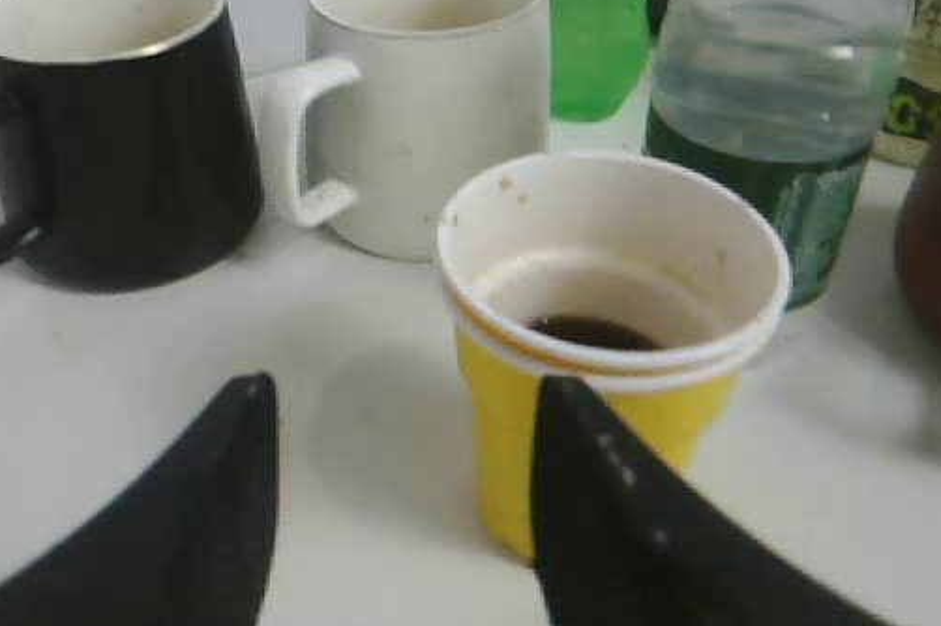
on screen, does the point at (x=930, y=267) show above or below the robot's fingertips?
above

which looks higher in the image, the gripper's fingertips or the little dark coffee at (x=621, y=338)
the little dark coffee at (x=621, y=338)

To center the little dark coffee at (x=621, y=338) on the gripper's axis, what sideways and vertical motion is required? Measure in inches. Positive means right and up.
(+2.2, -1.5)

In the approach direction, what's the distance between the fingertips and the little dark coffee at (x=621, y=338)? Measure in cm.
10.0

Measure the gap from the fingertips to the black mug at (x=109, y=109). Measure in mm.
188

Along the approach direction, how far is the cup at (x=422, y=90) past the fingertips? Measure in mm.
182

